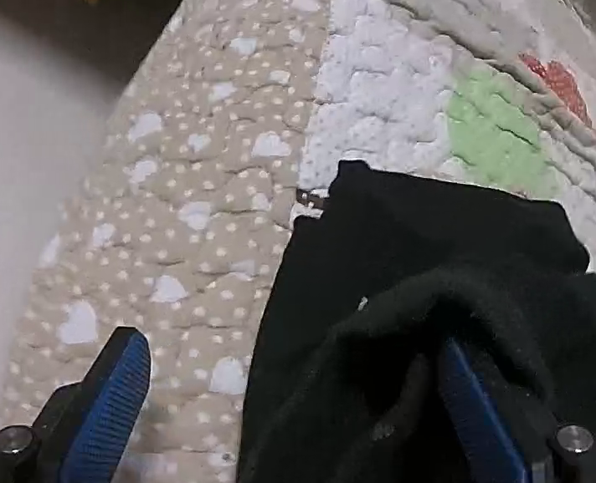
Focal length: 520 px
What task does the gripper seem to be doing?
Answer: It seems to be handling a piece of black fabric, perhaps to fold it or pick it up.
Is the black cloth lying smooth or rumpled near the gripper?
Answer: Rumpled, with raised folds
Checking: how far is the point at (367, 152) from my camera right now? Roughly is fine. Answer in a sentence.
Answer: Along the camera's viewing axis, the point at (367, 152) is 212 mm out.
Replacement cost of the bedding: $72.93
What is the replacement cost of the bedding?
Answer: The replacement cost of the bedding is $72.93.
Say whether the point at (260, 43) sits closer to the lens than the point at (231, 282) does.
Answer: No
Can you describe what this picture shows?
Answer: A gripper with two blue-padded fingers is reaching over a black cloth that lies on a quilted cover with white hearts and dots on beige.
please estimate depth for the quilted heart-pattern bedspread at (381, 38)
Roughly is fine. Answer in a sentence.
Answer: From where the picture was taken, the quilted heart-pattern bedspread at (381, 38) is about 242 mm away.
